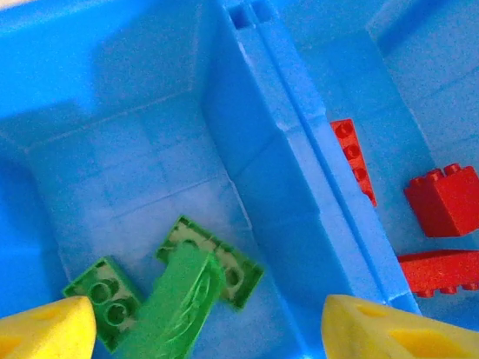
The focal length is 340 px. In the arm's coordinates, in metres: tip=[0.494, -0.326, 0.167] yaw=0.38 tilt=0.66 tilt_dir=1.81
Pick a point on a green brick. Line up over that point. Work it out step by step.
Green brick: at (242, 273)
Going straight down, the gripper lands at: (193, 291)
Offset right in the image ≈ 0.030 m
Offset up in the image ≈ 0.006 m
Image right, in the arm's axes = (cos(yaw), sin(yaw)) = (cos(0.38), sin(0.38)) = (0.929, 0.371)
Image up, in the arm's axes = (-sin(yaw), cos(yaw)) = (-0.371, 0.929)
Move = offset right · image right + offset up · image up = 0.030 · (0.929, 0.371) + 0.006 · (-0.371, 0.929) = (0.026, 0.017) m
Goal = tip + move = (0.494, -0.326) + (0.026, 0.017) = (0.520, -0.309) m
Length of the move = √(0.026² + 0.017²) = 0.031 m
Lined up already (within 0.02 m)? 0.031 ≥ 0.02, so no
